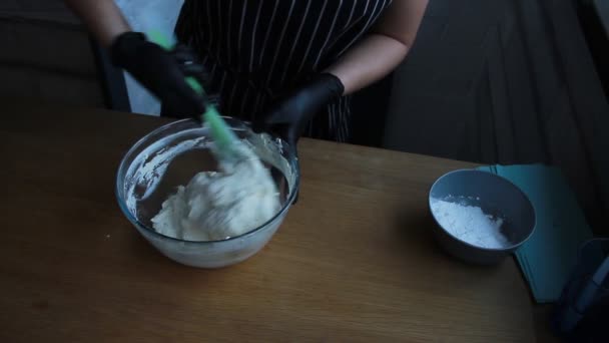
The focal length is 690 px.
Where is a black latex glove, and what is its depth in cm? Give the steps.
Pixel: (161, 72)
Endpoints: (117, 37), (204, 106)
Apparent span = sqrt((204 - 117)^2 + (106 - 37)^2) = 111 px
Actual span: about 15.5 cm
Distance from the camera = focal length * actual span / apparent span = 690 * 15.5 / 111 = 96.4 cm
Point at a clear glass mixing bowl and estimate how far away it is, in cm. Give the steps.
Pixel: (177, 167)
Endpoints: (117, 182), (295, 194)
Apparent span = sqrt((295 - 117)^2 + (194 - 182)^2) = 178 px
Actual span: about 24.9 cm
Distance from the camera = focal length * actual span / apparent span = 690 * 24.9 / 178 = 96.5 cm
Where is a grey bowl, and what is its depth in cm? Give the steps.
Pixel: (490, 204)
Endpoints: (434, 183), (528, 238)
Apparent span = sqrt((528 - 434)^2 + (238 - 183)^2) = 109 px
Actual span: about 15.1 cm
Distance from the camera = focal length * actual span / apparent span = 690 * 15.1 / 109 = 95.6 cm
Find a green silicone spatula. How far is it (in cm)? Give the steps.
Pixel: (210, 111)
Endpoints: (153, 30), (235, 157)
Apparent span = sqrt((235 - 153)^2 + (157 - 30)^2) = 151 px
Actual span: about 20.2 cm
Distance from the camera = focal length * actual span / apparent span = 690 * 20.2 / 151 = 92.3 cm
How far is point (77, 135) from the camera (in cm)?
105.4
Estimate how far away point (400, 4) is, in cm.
114.0
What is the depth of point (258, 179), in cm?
91.5
